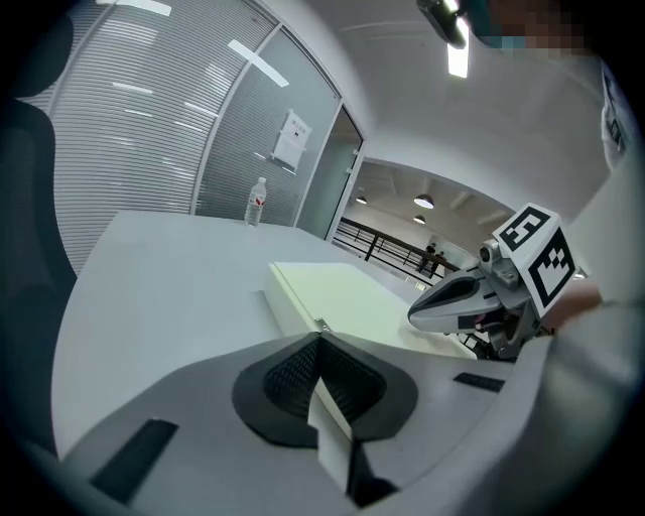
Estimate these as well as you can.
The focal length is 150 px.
### how far away is the folder located at (343, 293) from the surface at (354, 174)
A rough figure will do. Answer in a sentence.
The estimated distance from the folder located at (343, 293) to the surface at (354, 174) is 2448 mm.

### Distance of the surface at (189, 309) from camera < 90 mm? Yes or no?
No.

### Given the folder located at (343, 293) and the surface at (291, 170), return the one closer to the camera. Answer in a sentence.
In the comparison between the folder located at (343, 293) and the surface at (291, 170), the closer to the camera is the folder located at (343, 293).

### How far is the surface at (314, 123) located from the surface at (189, 309)? A rough figure will do. Answer in a sentence.
A straight line from the surface at (314, 123) to the surface at (189, 309) would be 1773 mm long.

### Which has the larger depth value, the surface at (262, 203) or the surface at (293, 302)? Answer in a sentence.
Between the surface at (262, 203) and the surface at (293, 302), the one lying at greater depth is the surface at (262, 203).

